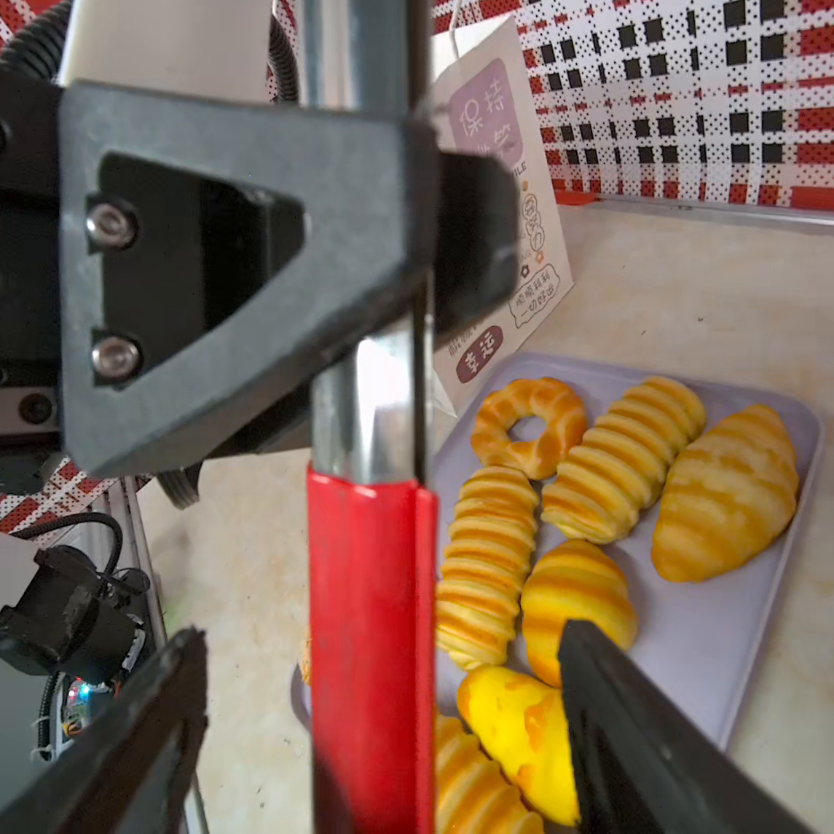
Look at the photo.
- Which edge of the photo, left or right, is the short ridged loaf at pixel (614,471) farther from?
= left
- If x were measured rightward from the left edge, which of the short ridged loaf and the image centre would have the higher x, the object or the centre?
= the object
